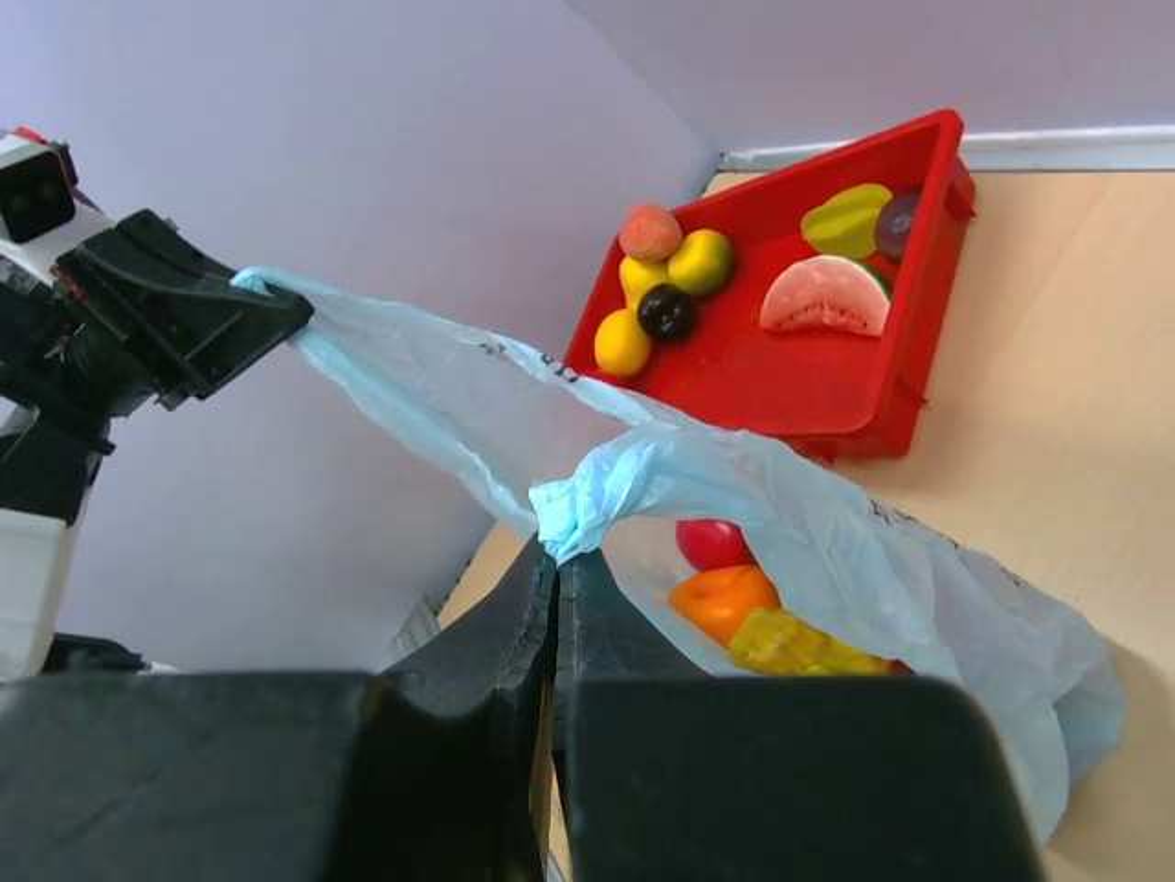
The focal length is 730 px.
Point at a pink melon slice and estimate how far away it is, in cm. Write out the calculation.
Pixel: (830, 293)
Edges: (823, 328), (826, 256)
Apparent size = sqrt((826 - 823)**2 + (328 - 256)**2) = 72 px
Physical size ~ 6.2 cm
Distance from the camera = focal length * physical size / apparent size = 730 * 6.2 / 72 = 62.9 cm
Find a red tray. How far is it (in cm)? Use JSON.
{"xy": [834, 394], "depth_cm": 61.8}
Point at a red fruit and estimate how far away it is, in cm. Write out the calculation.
Pixel: (650, 234)
Edges: (629, 254), (669, 214)
Apparent size = sqrt((669 - 629)**2 + (254 - 214)**2) = 57 px
Physical size ~ 6.1 cm
Distance from the camera = focal length * physical size / apparent size = 730 * 6.1 / 57 = 78.1 cm
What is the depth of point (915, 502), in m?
0.52
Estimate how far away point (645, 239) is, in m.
0.80
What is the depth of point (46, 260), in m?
0.39
